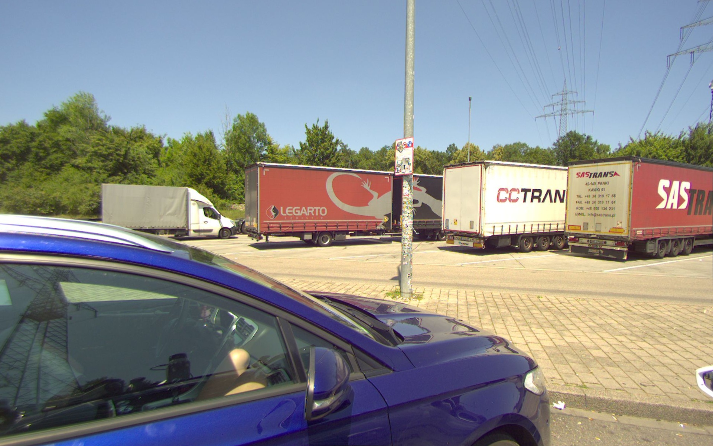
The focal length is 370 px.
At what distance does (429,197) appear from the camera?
22.7 metres

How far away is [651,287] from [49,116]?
56.5 meters

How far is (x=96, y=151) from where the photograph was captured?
120ft

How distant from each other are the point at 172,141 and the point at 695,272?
48407mm

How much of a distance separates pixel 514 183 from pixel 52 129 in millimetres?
51628

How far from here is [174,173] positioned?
120 feet

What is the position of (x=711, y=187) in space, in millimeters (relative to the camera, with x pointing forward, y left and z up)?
(18341, -17672, 1837)

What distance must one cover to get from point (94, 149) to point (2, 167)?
30.9 ft

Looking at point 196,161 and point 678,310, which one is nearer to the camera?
point 678,310

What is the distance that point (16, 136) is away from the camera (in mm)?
37963

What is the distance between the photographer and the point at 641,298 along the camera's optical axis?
6432 mm

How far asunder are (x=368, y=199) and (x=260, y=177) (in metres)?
6.15

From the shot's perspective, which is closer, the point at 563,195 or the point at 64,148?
the point at 563,195

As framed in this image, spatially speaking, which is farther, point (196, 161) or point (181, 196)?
point (196, 161)

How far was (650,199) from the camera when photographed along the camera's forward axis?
49.9 feet

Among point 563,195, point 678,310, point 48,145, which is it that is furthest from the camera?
point 48,145

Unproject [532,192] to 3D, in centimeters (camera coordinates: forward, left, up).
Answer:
(1756, -831, 153)

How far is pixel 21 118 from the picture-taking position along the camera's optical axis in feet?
129

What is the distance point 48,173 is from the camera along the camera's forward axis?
127ft

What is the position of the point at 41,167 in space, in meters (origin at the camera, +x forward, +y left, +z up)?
(38.21, 33.24, 5.82)

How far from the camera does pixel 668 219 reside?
1615 cm

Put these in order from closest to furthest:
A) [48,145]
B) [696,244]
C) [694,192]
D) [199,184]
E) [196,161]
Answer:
1. [694,192]
2. [696,244]
3. [199,184]
4. [196,161]
5. [48,145]

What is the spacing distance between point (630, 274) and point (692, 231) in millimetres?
11971
